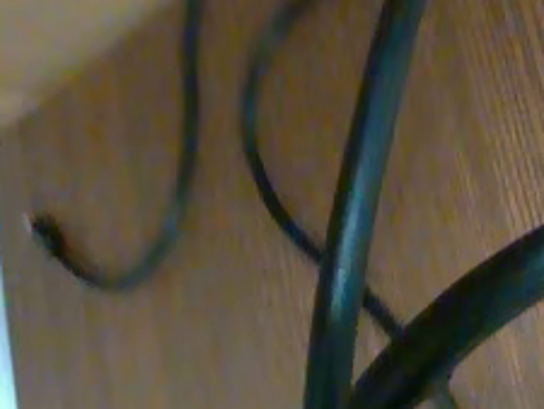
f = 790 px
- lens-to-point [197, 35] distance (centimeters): 35
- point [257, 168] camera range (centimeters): 32
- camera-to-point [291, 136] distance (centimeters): 31
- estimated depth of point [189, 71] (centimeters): 35
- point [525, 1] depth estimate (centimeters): 23
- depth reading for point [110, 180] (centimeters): 40
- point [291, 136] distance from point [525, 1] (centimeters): 11
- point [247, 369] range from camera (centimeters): 32
